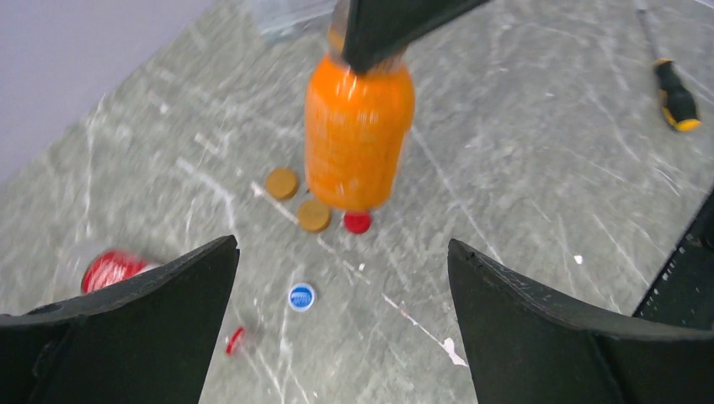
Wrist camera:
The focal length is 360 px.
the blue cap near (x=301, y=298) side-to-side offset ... Left 6 centimetres
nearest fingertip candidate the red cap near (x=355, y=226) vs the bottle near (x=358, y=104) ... The bottle
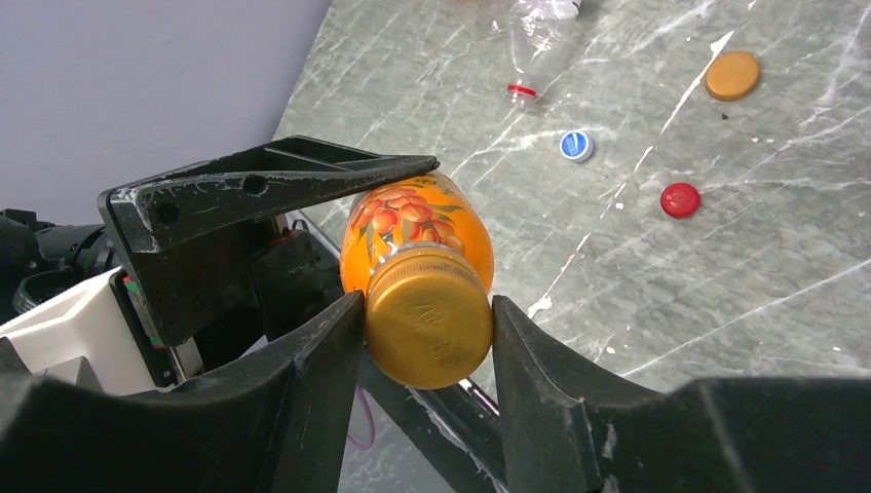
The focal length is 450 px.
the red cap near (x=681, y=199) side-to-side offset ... Right 22 centimetres
